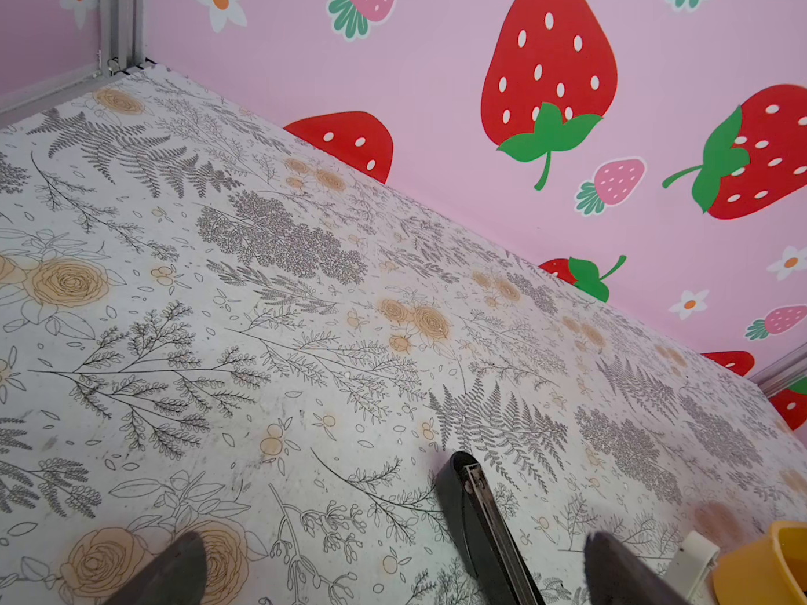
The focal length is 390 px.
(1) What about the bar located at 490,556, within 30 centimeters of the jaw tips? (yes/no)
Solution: Yes
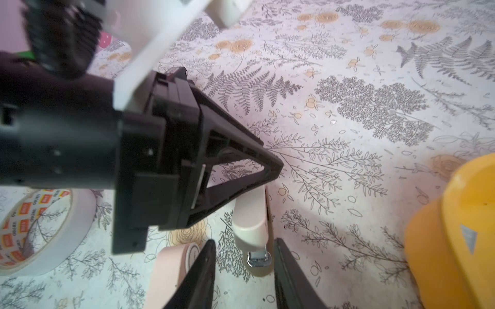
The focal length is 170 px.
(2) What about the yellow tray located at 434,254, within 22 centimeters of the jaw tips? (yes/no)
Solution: Yes
